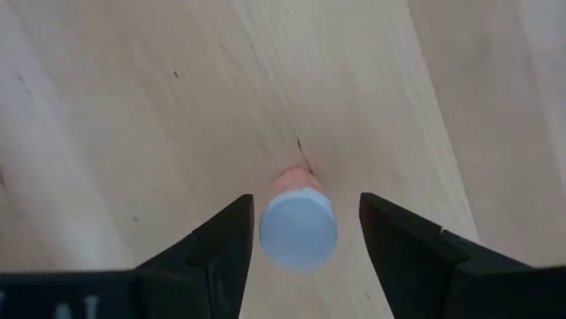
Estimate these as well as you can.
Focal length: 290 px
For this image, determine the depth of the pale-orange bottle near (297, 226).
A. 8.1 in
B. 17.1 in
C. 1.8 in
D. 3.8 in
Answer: D
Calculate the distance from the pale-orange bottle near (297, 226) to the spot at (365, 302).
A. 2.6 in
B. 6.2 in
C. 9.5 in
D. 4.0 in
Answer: D
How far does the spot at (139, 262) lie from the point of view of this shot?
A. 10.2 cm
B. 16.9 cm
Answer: B
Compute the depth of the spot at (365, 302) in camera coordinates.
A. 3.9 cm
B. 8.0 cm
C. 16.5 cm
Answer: C
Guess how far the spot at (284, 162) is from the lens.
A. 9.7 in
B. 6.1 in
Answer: B
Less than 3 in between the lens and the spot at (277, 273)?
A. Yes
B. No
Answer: B
